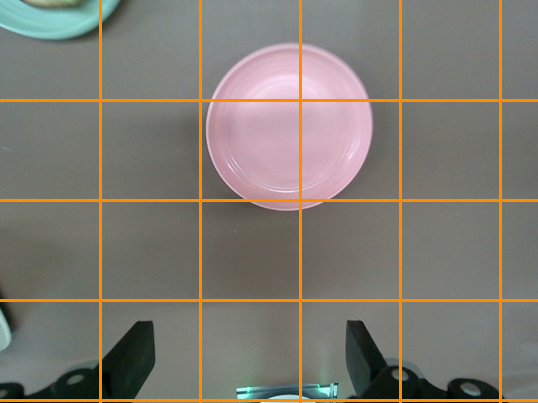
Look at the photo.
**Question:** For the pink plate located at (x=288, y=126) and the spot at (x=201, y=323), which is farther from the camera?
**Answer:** The spot at (x=201, y=323)

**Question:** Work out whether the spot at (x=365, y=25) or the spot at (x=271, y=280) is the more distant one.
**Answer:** The spot at (x=271, y=280)

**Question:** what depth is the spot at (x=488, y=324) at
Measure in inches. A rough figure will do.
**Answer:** About 22 inches

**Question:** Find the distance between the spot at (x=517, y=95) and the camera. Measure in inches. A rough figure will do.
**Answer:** About 16 inches

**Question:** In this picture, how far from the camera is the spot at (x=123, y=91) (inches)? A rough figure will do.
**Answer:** About 15 inches

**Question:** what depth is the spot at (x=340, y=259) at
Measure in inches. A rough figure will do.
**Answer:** About 19 inches

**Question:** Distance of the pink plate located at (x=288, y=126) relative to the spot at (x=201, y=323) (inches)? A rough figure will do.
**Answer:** About 14 inches

